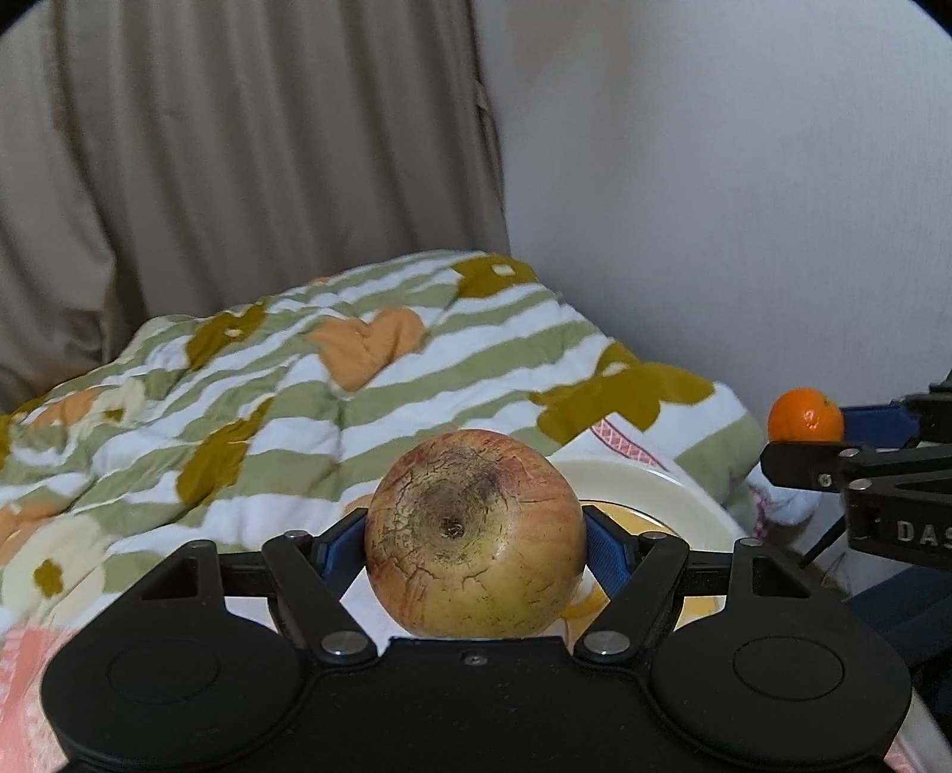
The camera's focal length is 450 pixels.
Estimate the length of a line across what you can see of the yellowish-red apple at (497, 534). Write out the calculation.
Real size ≈ 6.4 cm
Opposite edges: (365, 532), (586, 536)
Size in pixels = √((586 - 365)² + (536 - 532)²) = 221 px
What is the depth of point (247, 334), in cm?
91.7
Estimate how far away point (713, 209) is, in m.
0.600
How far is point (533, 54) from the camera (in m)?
0.765
